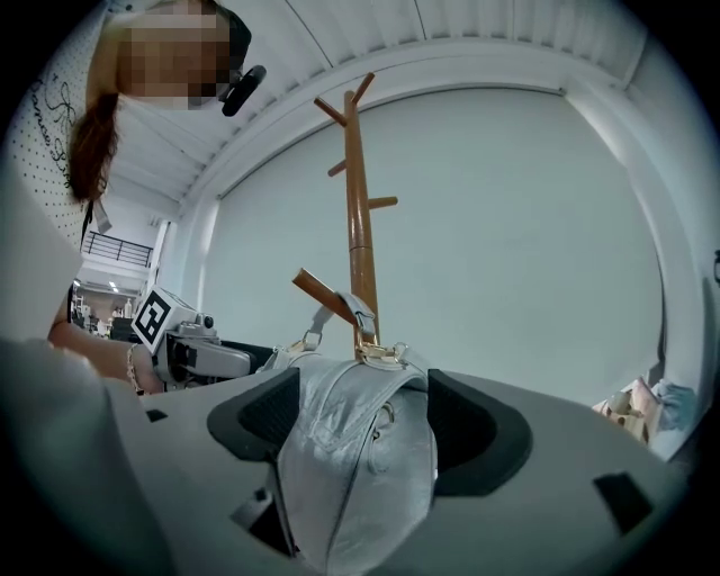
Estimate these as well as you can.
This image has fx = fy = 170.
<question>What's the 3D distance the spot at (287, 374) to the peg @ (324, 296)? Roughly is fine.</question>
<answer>Looks like 9cm.</answer>
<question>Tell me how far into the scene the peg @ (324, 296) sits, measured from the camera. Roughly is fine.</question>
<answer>Close to 16cm.</answer>
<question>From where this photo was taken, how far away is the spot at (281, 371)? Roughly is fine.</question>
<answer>Around 8cm.</answer>
